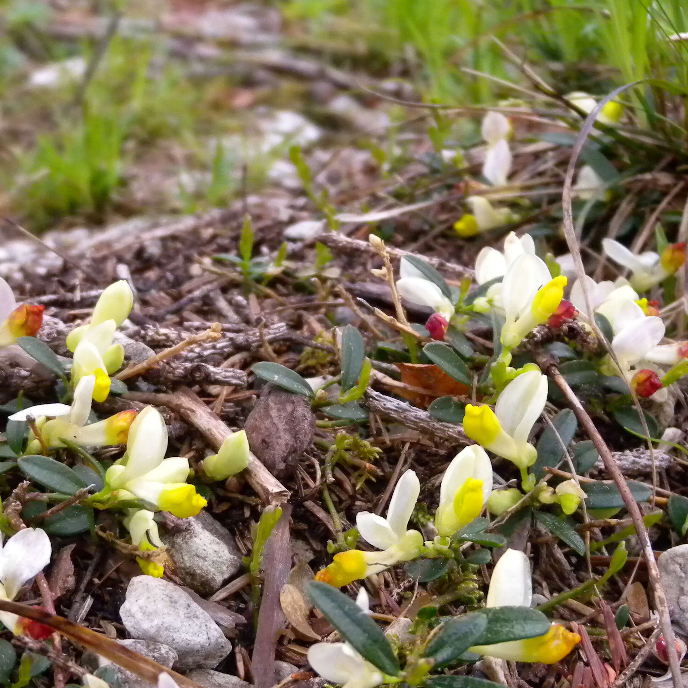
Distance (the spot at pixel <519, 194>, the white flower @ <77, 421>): 128 mm
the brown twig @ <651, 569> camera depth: 197 mm
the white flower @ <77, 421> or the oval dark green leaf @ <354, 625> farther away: the white flower
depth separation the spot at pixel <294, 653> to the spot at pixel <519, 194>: 80 mm
